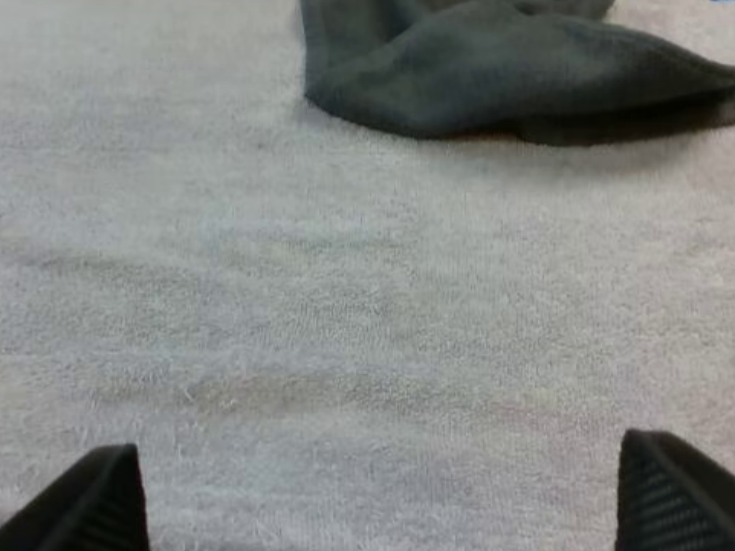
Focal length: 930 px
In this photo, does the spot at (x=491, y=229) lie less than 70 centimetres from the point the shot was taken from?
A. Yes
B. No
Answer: A
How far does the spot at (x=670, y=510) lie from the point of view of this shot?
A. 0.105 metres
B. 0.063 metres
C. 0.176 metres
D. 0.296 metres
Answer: A
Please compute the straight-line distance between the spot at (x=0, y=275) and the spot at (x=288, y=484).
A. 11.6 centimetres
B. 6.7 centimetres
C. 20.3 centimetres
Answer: C
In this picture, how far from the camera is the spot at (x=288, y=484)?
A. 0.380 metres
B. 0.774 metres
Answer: A
